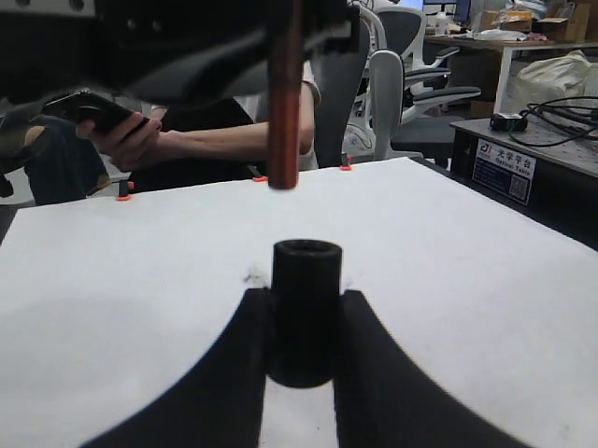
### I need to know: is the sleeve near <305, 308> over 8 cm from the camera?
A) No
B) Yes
B)

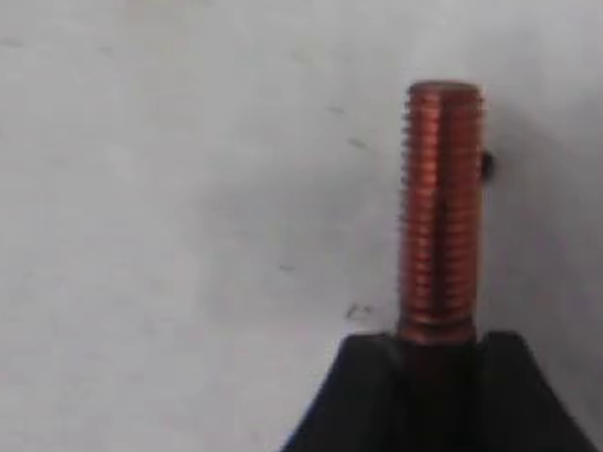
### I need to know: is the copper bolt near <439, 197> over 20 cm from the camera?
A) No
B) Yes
A)

